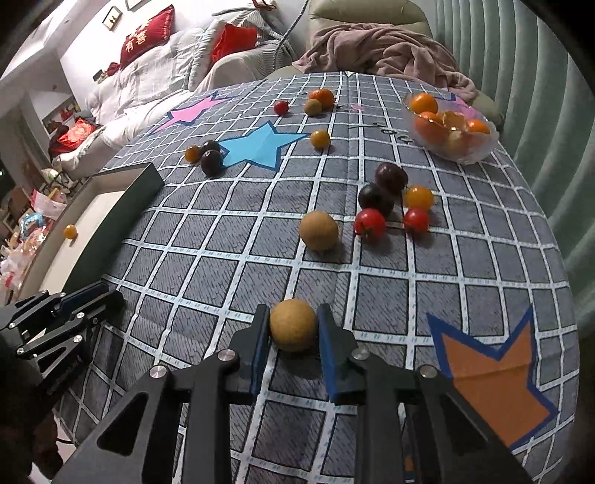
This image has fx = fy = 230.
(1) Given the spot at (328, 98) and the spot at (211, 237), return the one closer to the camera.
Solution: The nearer one is the spot at (211, 237).
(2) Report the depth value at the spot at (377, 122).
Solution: I'd say 26.1 centimeters.
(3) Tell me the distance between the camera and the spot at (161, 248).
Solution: It's roughly 18.3 centimeters from the lens.
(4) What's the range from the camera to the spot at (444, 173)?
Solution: Its depth is about 18.8 centimeters.
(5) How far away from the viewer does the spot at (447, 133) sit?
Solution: 16.6 centimeters from the camera.
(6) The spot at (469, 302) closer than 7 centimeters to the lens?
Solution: no
